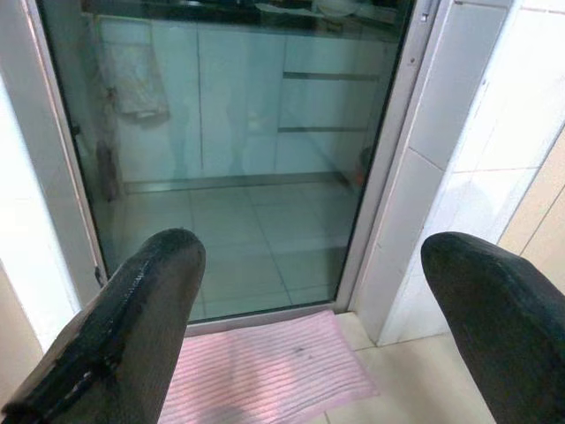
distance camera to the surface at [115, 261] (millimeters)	799
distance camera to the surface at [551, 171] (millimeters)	697
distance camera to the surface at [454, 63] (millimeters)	593
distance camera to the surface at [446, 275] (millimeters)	90
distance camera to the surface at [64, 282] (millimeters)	569
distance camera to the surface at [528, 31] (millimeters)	515
